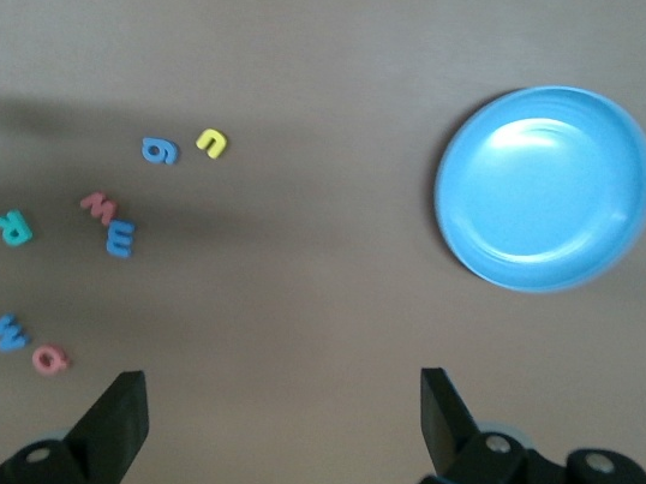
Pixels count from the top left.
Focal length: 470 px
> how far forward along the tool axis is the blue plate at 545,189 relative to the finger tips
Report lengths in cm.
~29.5 centimeters
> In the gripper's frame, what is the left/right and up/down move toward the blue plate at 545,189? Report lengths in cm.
right by 23.9 centimeters, then up by 4.2 centimeters
